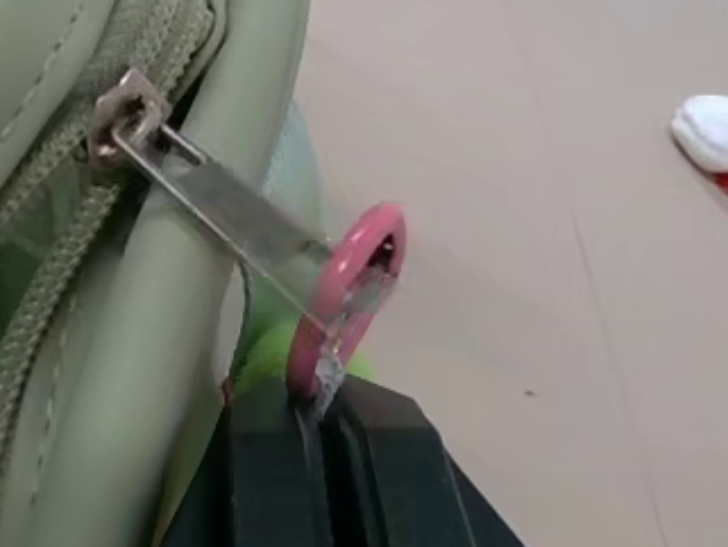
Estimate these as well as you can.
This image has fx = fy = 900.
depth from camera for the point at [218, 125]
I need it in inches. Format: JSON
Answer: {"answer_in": 3.7}
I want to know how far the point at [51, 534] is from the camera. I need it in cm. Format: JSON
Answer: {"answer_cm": 7.1}
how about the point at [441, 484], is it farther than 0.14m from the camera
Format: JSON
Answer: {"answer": false}
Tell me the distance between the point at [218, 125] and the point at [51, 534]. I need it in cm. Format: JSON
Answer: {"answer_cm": 4.5}
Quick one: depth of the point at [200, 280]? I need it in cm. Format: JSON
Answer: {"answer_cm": 8.7}
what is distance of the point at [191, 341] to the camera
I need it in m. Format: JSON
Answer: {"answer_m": 0.084}
